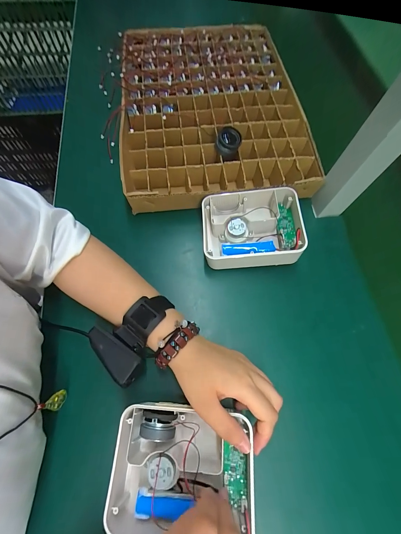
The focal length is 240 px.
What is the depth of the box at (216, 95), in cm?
41.6
